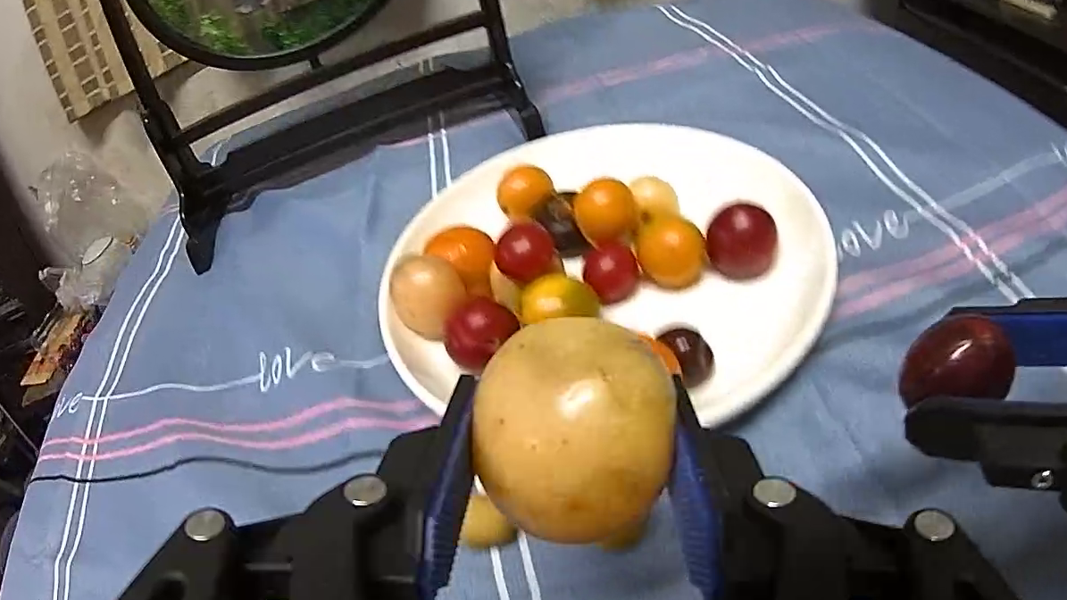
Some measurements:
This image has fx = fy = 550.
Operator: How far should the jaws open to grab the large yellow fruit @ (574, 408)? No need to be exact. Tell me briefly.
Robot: About 4 cm across.
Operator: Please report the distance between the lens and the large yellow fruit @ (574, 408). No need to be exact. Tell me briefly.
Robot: 9 cm.
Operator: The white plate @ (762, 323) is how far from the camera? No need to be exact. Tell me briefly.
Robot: I'd estimate 27 cm.
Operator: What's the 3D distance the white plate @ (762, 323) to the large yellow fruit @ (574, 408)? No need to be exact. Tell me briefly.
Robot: About 20 cm.
